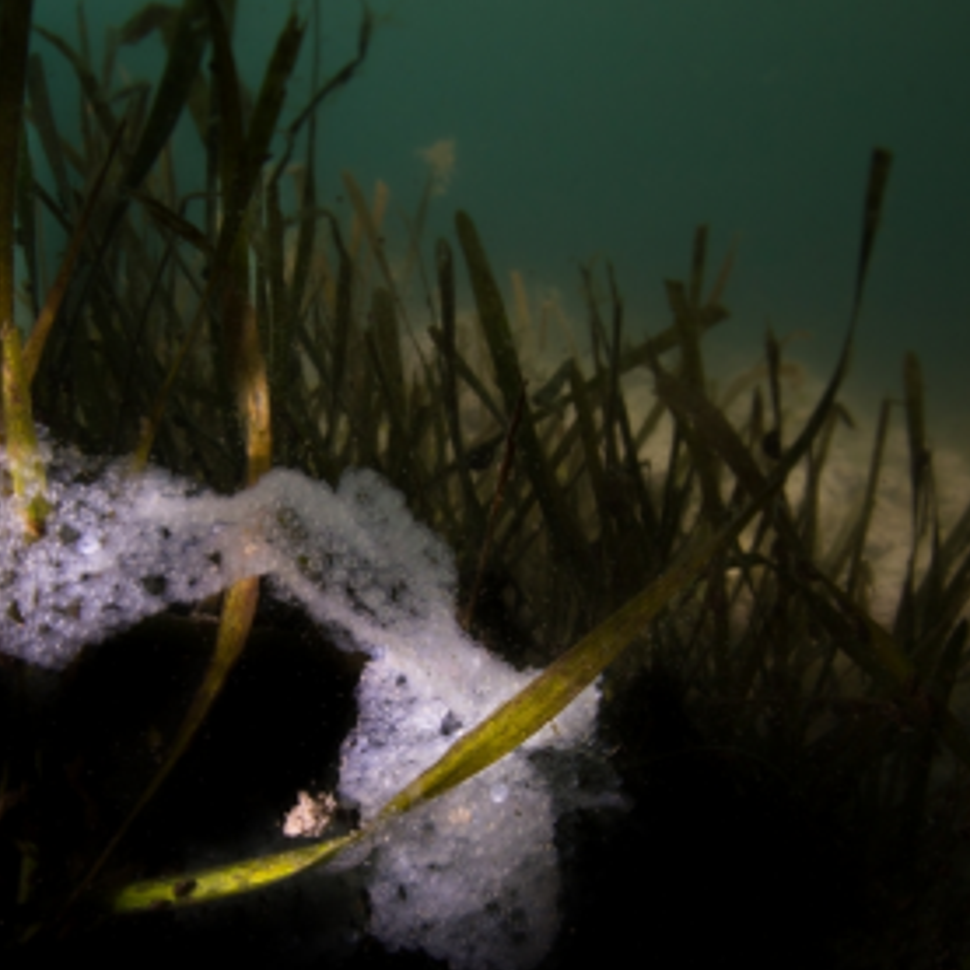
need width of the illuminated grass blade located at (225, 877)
approx. 10 mm
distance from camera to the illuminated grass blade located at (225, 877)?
approx. 332 mm
